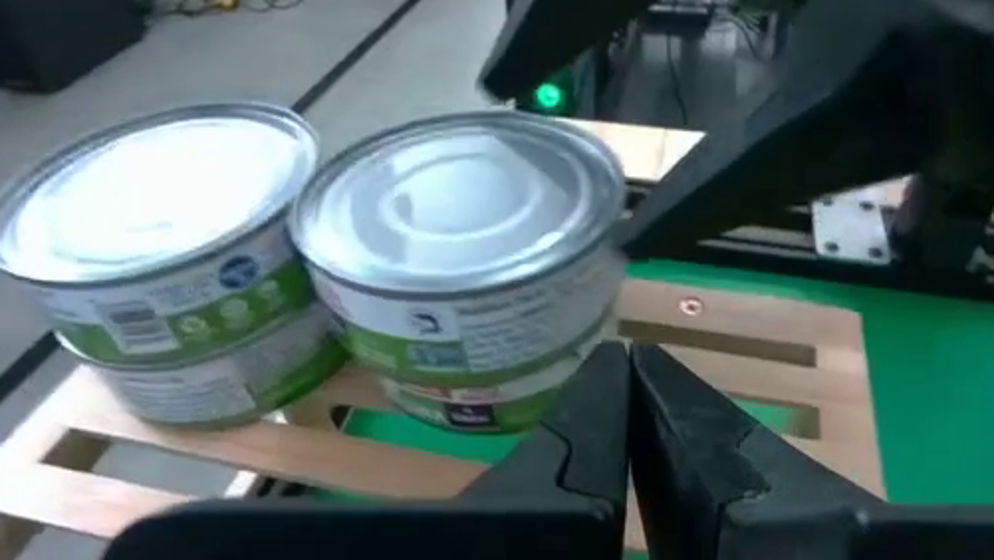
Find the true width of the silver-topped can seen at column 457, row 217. Approx. 7.9 centimetres.
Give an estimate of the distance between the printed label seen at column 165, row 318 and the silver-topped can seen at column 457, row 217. Approx. 7.6 centimetres.
